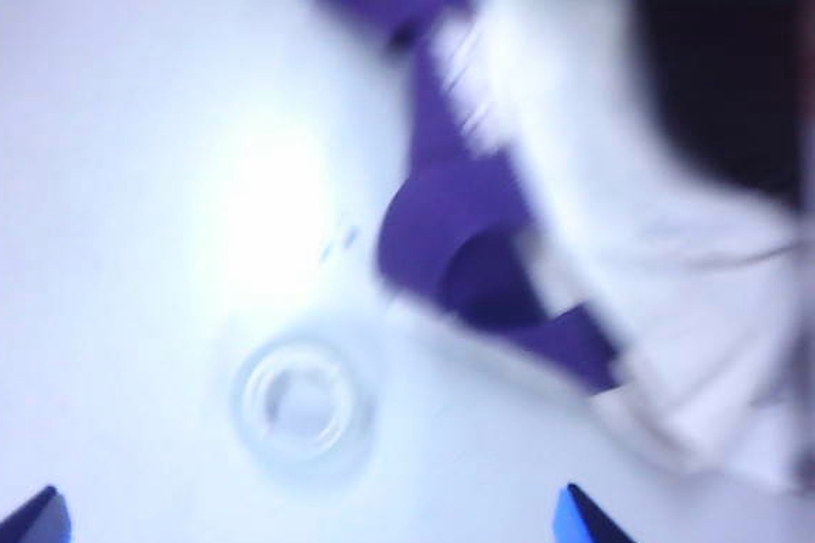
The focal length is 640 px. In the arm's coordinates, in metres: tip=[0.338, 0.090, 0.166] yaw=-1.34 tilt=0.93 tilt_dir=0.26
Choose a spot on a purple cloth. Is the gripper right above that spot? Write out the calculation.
Purple cloth: at (456, 212)
Where the gripper would land: (359, 498)
Error right in the picture ≈ 0.030 m
Error up in the picture ≈ 0.082 m
Picture right, in the arm's axes = (cos(yaw), sin(yaw)) = (cos(-1.34), sin(-1.34)) = (0.229, -0.973)
Picture up, in the arm's axes = (-sin(yaw), cos(yaw)) = (0.973, 0.229)
Move = error right × picture right + error up × picture up = 0.030 × (0.229, -0.973) + 0.082 × (0.973, 0.229) = (0.087, -0.010) m
Target = tip + move = (0.338, 0.090) + (0.087, -0.010) = (0.425, 0.080) m
Distance to move = √(0.087² + (-0.010)²) = 0.088 m
Lined up (within 0.02 m)? 0.088 ≥ 0.02, so no
